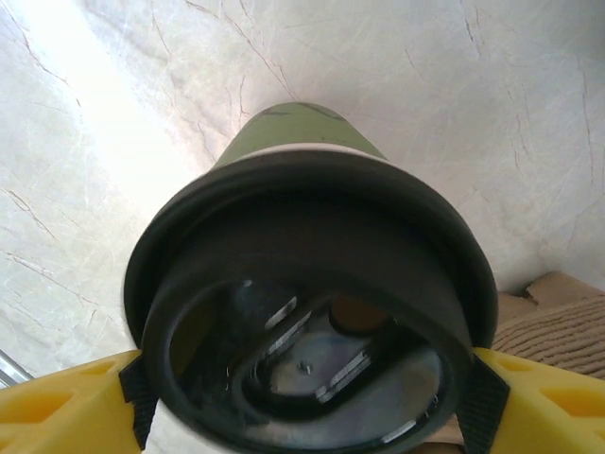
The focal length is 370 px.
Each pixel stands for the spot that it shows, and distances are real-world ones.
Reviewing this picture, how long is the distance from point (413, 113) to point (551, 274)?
0.145m

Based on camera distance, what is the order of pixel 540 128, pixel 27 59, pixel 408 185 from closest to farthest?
pixel 408 185, pixel 27 59, pixel 540 128

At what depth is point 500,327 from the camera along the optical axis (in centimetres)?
19.9

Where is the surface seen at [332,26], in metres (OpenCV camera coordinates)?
(0.015, -0.087, 0.159)

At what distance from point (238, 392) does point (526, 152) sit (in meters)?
0.187

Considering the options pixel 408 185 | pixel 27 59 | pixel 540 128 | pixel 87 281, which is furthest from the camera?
pixel 87 281

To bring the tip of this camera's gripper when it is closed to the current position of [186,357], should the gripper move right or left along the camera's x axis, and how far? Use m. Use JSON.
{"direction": "left", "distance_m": 0.026}

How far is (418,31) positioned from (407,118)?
0.038m

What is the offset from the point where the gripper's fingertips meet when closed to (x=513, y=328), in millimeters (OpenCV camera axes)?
(112, 18, 101)

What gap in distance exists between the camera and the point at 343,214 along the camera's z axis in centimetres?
7.3

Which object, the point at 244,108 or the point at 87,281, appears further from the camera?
the point at 87,281

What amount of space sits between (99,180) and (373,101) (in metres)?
0.145

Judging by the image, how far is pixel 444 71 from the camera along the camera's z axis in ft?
0.559

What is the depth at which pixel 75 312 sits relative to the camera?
239mm

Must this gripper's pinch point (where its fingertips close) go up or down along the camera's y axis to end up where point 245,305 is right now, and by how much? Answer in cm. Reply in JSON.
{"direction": "up", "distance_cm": 1.9}

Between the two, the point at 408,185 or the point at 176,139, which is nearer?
the point at 408,185

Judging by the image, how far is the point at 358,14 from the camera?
0.515 ft

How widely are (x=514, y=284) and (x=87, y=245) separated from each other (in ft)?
0.871

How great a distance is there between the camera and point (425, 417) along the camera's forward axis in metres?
0.088

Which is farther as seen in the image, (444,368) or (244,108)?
(244,108)

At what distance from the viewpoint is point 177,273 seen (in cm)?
7.1

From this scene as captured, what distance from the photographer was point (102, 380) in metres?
0.073

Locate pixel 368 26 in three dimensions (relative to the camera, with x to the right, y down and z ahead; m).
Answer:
(0.030, -0.087, 0.160)

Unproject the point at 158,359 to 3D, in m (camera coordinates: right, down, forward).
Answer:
(-0.030, 0.028, 0.078)

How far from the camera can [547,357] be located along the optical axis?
0.175m

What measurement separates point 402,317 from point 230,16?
146 mm

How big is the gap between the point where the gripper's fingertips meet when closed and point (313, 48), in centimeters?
13.4
